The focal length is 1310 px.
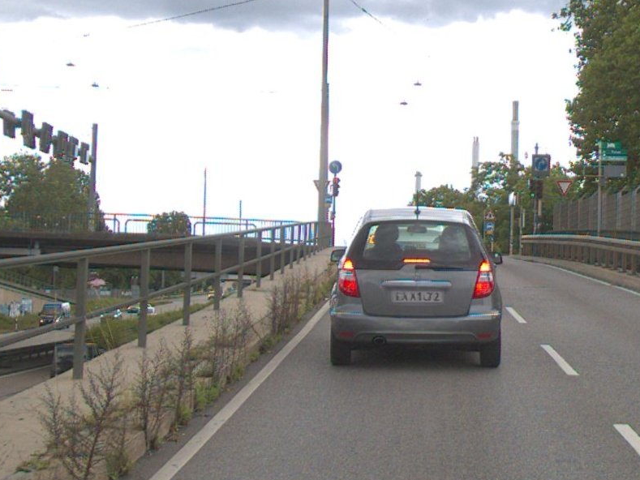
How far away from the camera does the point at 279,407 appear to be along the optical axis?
35.0ft

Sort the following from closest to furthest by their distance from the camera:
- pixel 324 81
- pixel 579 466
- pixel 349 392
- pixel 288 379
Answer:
1. pixel 579 466
2. pixel 349 392
3. pixel 288 379
4. pixel 324 81

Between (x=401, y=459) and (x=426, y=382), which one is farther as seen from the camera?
(x=426, y=382)

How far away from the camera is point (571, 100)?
5004 centimetres

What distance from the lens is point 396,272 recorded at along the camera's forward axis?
43.0 feet

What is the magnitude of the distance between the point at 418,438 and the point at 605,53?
130 feet

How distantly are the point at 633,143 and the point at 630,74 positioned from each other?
345 cm

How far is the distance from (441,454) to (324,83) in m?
50.4

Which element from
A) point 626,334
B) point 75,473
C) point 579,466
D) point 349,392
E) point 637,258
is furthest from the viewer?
point 637,258

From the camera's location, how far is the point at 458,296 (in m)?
12.9

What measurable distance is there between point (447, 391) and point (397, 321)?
131 cm

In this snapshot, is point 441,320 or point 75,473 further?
point 441,320

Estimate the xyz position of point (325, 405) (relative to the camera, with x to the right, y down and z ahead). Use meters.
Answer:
(0.05, 1.29, 10.77)

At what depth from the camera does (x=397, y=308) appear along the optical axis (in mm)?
12968

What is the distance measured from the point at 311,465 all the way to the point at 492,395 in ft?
11.5

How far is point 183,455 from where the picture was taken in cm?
867

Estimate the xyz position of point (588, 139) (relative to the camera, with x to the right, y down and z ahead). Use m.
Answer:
(10.16, -3.64, 48.99)

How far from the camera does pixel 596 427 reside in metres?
9.67

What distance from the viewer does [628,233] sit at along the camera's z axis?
1425 inches

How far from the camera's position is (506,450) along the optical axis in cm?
886

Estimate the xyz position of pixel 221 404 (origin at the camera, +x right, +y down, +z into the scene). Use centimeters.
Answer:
(-79, 128, 1087)

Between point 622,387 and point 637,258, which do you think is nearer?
point 622,387

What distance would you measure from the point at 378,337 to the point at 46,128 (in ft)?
203
